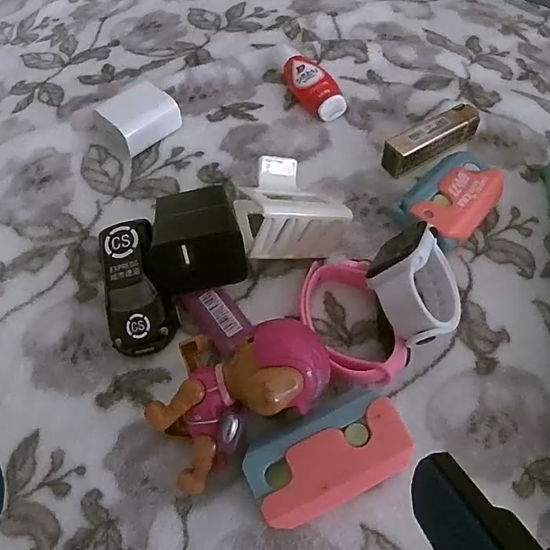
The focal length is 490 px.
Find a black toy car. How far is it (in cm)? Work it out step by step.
Position in the image: (138, 314)
Edge pixels: (122, 223), (148, 353)
Span in pixels = √((148 − 122)² + (353 − 223)²) = 133 px
True span ≈ 6.8 cm
Depth = focal length × true span / span in pixels = 490 × 6.8 / 133 = 25.1 cm
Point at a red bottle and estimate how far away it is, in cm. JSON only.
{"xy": [305, 76], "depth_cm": 29.1}
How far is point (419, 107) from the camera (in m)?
0.291
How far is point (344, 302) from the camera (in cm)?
23.9
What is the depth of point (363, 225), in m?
0.257
